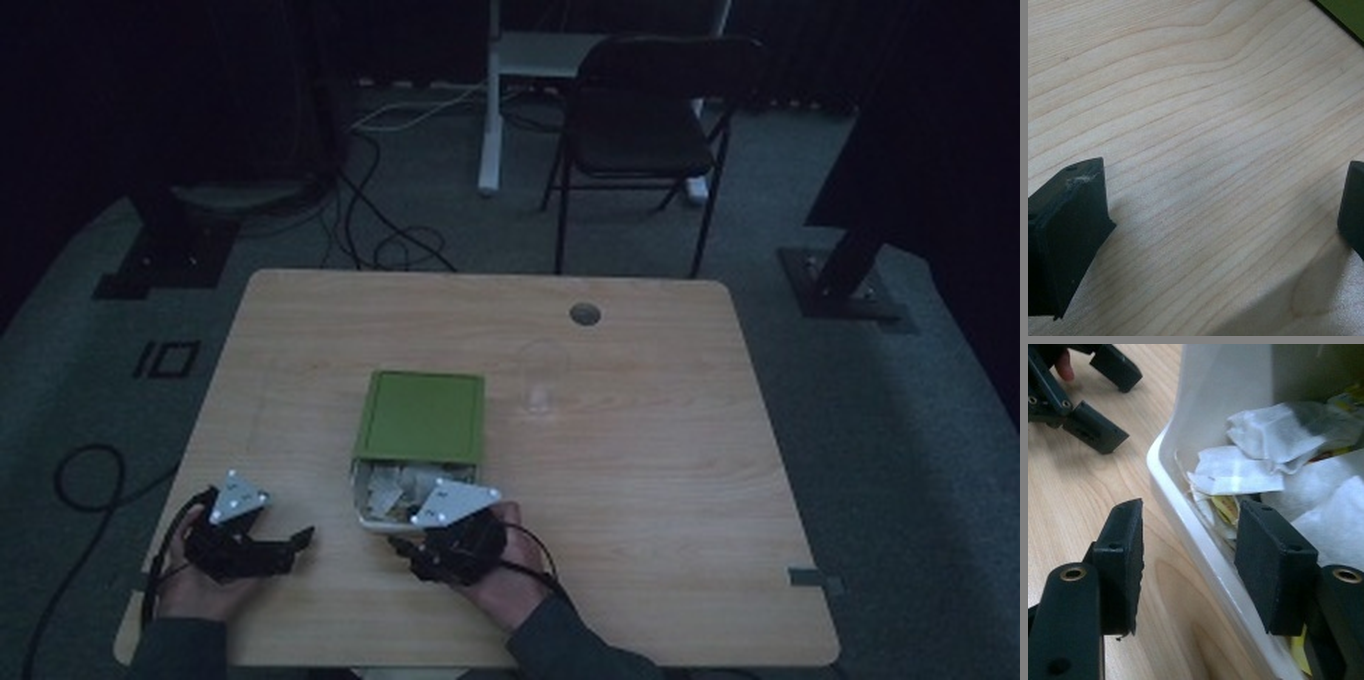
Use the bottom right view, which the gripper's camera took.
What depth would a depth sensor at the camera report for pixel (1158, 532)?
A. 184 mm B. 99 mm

A.

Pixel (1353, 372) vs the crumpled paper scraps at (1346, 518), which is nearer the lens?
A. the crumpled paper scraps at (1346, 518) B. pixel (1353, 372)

A.

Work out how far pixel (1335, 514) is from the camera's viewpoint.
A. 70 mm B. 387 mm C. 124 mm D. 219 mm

C.

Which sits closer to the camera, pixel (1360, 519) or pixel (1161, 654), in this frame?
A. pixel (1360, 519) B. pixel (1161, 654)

A.

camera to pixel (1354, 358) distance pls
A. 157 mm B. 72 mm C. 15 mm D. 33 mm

A.

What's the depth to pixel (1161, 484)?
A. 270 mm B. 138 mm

B.

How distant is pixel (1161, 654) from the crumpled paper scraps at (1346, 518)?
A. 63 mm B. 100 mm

B.

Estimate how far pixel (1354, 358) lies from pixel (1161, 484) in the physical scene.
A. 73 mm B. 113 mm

B.

